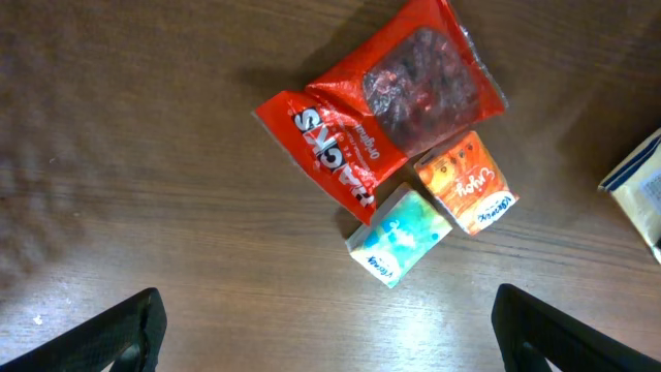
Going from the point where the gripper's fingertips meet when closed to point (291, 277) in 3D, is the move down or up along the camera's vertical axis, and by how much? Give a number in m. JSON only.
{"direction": "down", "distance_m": 0.048}

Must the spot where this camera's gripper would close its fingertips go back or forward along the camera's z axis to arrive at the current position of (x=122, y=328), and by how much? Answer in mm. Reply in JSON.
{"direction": "back", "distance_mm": 19}

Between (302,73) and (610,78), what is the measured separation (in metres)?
0.261

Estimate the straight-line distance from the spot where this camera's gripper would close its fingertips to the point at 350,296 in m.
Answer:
0.231

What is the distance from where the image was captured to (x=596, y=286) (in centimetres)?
34.4

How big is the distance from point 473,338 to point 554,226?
0.455 ft

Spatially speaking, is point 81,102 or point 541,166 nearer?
point 81,102

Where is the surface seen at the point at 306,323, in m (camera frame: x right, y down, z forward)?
(-0.024, 0.131, 0.318)

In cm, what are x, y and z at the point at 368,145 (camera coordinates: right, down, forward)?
(2.7, -3.0, 24.3)

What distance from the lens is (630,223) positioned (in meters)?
0.327

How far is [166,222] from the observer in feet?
0.903

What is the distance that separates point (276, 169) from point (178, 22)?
12.6 cm

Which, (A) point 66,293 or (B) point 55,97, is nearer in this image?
(B) point 55,97

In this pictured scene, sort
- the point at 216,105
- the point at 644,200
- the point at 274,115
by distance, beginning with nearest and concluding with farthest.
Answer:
the point at 274,115 < the point at 216,105 < the point at 644,200

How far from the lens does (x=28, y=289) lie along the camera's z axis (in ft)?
0.915

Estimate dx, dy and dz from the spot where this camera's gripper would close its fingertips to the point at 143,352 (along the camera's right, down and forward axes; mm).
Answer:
(-47, 9, -11)

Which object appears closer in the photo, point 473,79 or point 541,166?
point 473,79

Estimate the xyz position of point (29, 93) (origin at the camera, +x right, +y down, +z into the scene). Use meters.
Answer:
(-0.216, -0.066, 0.237)

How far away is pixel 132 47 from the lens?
23.6 cm

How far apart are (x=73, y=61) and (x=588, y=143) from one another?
16.50 inches

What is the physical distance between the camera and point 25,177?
25.3cm

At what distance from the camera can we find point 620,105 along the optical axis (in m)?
0.290

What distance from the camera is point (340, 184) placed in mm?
253

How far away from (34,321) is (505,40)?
0.459 meters

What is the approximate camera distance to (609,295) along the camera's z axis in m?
0.350

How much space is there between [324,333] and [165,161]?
21.2cm

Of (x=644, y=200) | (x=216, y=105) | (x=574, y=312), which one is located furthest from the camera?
(x=574, y=312)
